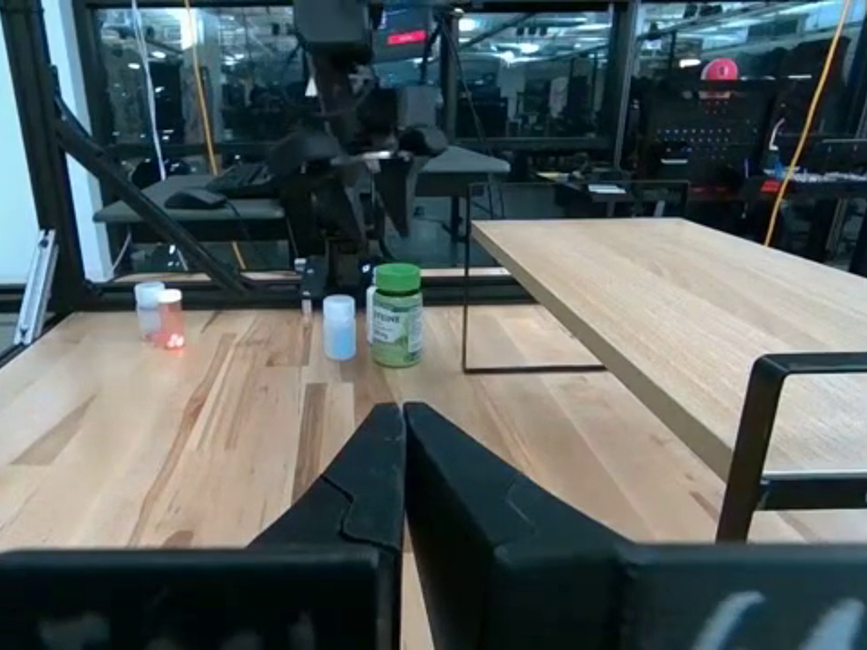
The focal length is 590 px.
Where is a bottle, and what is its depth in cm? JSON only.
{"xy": [400, 277], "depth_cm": 55.1}
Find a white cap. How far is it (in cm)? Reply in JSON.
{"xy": [338, 304], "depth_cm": 58.7}
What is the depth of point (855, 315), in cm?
28.3
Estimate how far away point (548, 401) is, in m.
0.506
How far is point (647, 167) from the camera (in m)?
2.161
